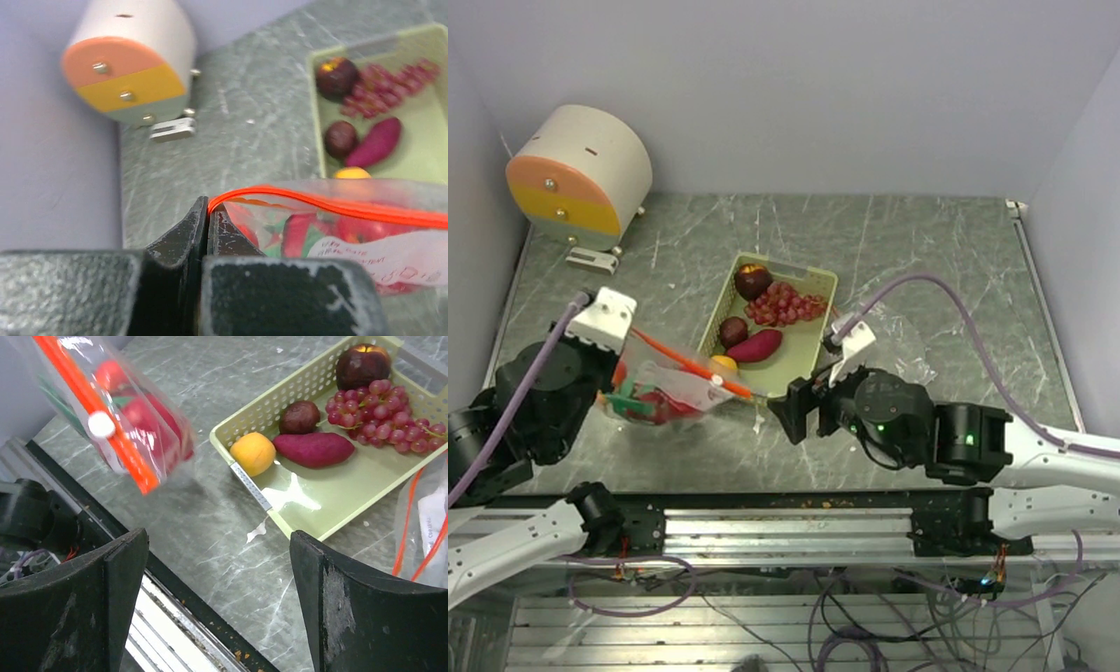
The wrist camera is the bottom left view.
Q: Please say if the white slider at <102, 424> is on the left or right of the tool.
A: left
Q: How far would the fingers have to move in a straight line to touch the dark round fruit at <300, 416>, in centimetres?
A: 30.8
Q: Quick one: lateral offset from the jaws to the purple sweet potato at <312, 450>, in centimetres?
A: right: 11.9
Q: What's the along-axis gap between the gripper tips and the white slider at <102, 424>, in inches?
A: 2.5
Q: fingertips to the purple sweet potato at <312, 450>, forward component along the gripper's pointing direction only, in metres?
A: 0.219
